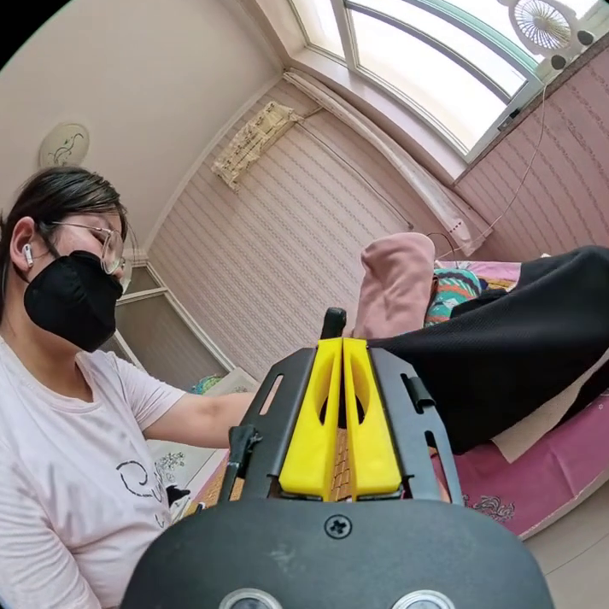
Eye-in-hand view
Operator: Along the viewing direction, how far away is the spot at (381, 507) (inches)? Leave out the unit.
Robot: 1.5
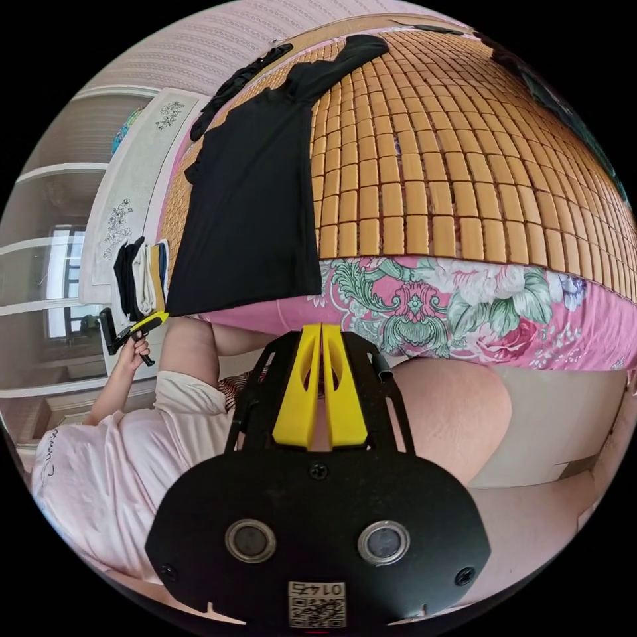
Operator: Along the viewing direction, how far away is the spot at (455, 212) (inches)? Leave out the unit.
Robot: 4.9
